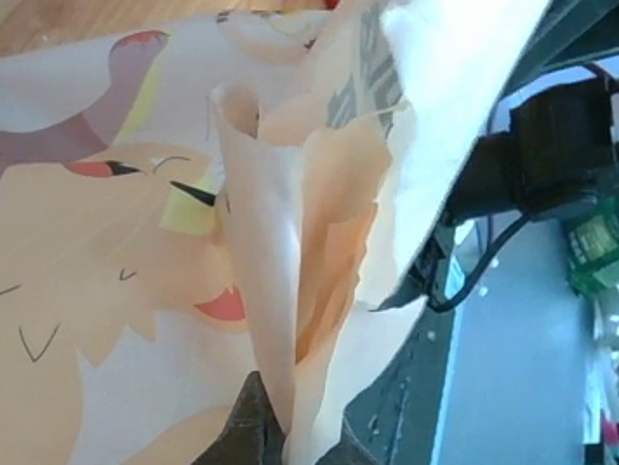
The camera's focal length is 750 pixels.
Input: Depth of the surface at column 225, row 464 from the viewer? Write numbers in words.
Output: Nine centimetres.
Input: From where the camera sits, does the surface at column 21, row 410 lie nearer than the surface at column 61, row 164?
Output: Yes.
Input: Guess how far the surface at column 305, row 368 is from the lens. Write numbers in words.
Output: Eleven centimetres.
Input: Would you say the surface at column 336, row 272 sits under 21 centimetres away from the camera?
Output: Yes.
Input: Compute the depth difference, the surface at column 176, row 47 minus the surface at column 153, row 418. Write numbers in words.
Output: Five centimetres.
